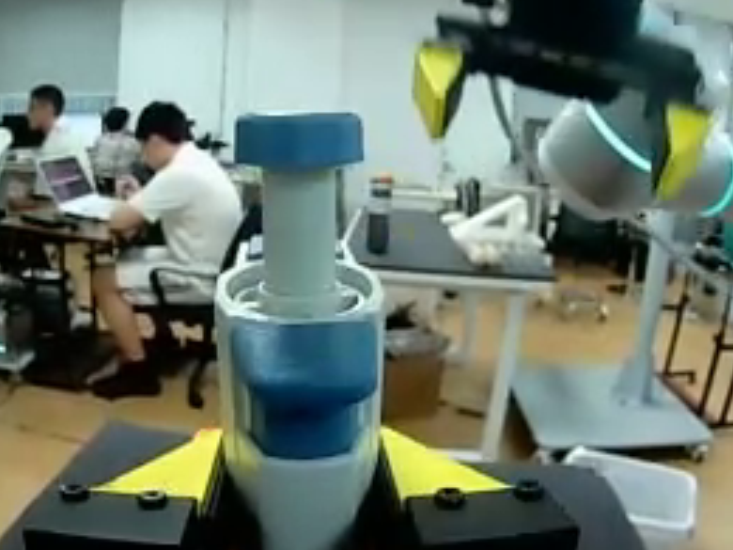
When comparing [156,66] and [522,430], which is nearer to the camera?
[522,430]

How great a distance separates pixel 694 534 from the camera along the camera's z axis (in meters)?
1.67

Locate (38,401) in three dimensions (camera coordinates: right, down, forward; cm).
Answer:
(-134.2, 56.4, 219.0)

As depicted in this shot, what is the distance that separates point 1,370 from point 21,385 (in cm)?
10.9

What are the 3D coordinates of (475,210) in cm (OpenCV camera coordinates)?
(54.0, -31.2, 292.2)

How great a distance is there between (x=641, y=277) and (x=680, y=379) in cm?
204.7

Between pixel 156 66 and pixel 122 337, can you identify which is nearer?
pixel 122 337

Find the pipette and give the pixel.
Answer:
(294, 548)

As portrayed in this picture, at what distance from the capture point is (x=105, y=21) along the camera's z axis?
5.02 meters

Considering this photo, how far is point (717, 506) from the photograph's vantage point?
1811 millimetres

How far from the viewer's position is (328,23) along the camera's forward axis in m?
4.86

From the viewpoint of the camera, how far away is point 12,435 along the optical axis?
6.260ft

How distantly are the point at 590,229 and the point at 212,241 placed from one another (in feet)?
8.54

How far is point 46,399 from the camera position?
2232 mm

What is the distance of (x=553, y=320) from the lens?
384.4cm

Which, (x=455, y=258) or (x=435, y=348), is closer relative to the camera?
(x=455, y=258)

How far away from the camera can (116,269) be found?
2.35 meters

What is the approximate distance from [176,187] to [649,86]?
2198mm
